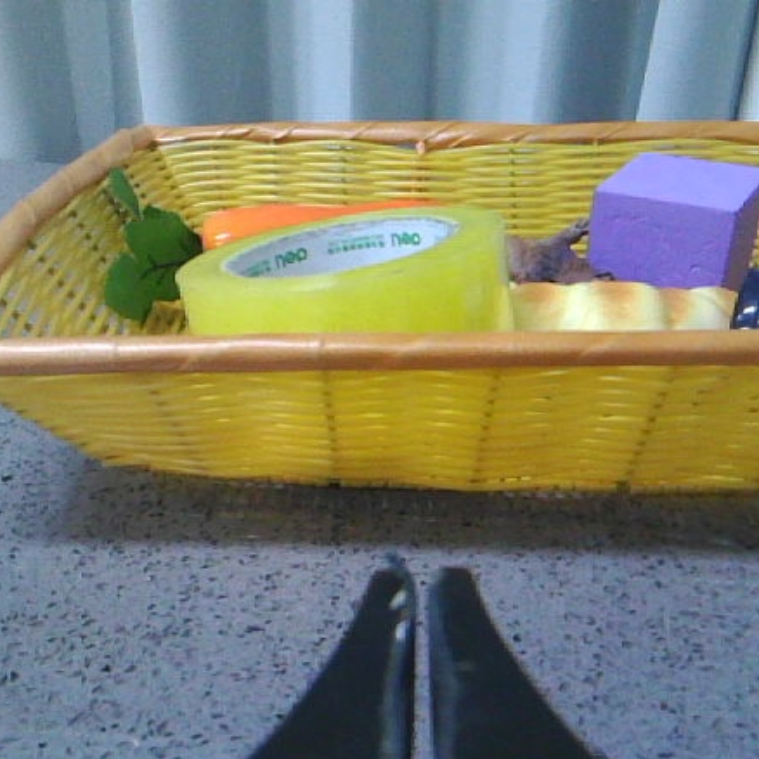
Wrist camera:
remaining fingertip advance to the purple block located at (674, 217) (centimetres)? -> 26.1 cm
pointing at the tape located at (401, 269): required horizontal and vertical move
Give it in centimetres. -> left 0.3 cm and up 1.8 cm
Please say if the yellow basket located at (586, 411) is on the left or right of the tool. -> right
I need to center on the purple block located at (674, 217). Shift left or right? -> right
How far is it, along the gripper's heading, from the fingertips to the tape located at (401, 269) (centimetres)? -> 15.0 cm
